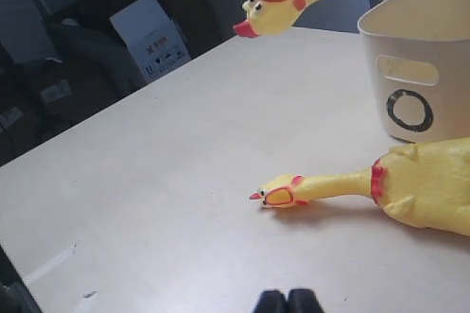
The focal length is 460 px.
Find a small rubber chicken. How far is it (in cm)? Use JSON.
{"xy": [455, 185], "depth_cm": 42.2}
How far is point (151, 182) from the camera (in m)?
0.682
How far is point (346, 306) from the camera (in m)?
0.420
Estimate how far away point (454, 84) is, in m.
0.476
